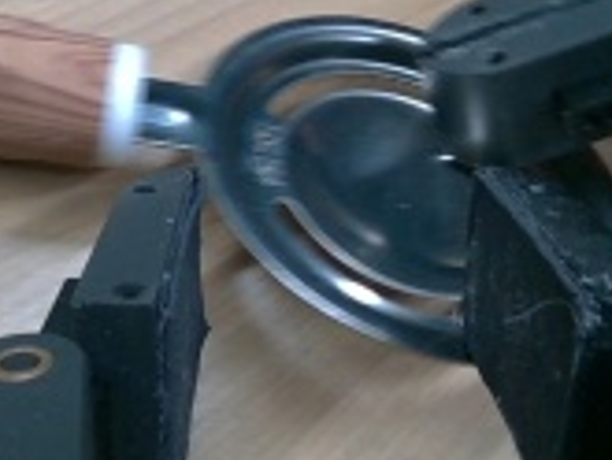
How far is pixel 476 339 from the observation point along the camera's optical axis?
0.311 ft

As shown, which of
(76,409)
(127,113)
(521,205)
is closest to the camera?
(76,409)

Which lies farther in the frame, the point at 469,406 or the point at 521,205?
the point at 469,406

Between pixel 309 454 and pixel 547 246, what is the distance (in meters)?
0.051

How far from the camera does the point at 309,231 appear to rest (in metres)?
0.106

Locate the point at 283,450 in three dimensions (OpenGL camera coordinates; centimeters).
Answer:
(-0.3, -3.0, -11.1)

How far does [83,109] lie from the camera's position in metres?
0.106

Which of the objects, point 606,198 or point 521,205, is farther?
point 606,198

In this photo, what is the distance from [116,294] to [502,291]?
0.041m

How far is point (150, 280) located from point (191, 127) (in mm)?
41

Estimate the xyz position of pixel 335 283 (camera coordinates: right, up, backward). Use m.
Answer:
(0.004, -0.007, -0.103)

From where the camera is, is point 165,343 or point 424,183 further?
point 424,183

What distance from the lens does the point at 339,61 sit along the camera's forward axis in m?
0.126

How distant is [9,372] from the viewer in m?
0.064

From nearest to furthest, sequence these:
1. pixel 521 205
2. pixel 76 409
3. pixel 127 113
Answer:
pixel 76 409 → pixel 521 205 → pixel 127 113

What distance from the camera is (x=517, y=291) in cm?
8.3

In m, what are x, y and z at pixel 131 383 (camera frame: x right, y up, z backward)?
(-0.015, -0.013, -0.070)

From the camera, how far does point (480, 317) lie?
9.3cm

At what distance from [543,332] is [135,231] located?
40 millimetres

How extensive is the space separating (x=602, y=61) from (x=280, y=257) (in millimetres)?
50

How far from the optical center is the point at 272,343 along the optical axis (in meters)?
0.119

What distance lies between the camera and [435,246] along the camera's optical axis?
0.361 ft

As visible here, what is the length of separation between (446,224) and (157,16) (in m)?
0.068
